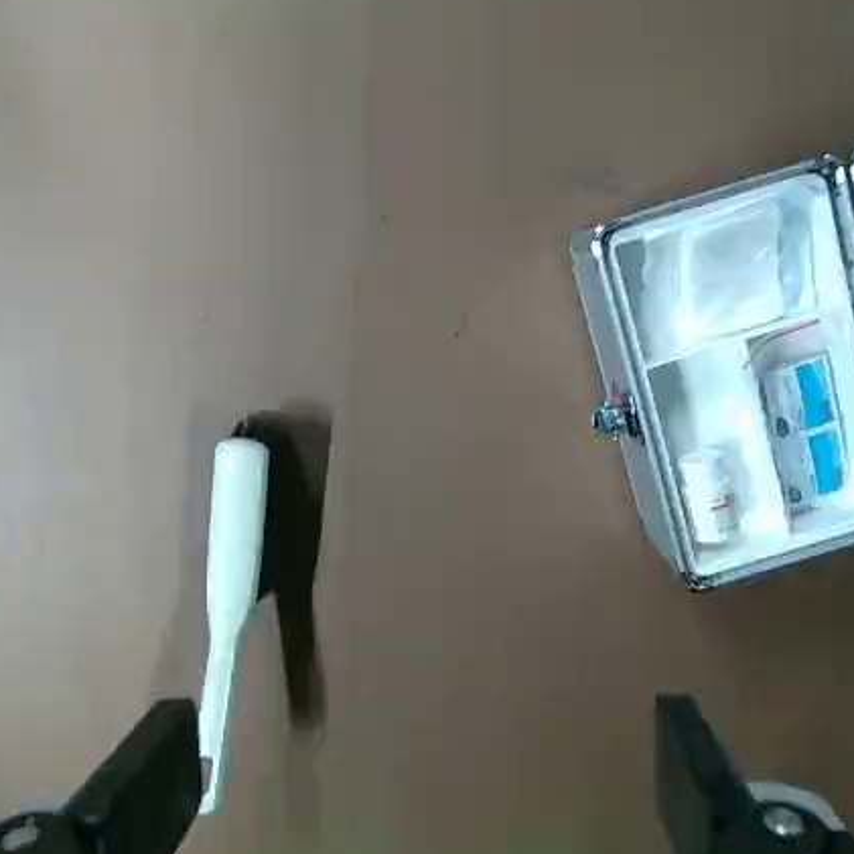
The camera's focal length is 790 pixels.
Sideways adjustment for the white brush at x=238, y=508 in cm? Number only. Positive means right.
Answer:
-16.4
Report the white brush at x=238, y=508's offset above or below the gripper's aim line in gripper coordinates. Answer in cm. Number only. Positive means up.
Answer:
-4.9
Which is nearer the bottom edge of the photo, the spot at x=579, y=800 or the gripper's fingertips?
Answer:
the spot at x=579, y=800
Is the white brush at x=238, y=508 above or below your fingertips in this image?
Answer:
above
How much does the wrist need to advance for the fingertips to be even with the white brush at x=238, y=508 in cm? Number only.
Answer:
40.4
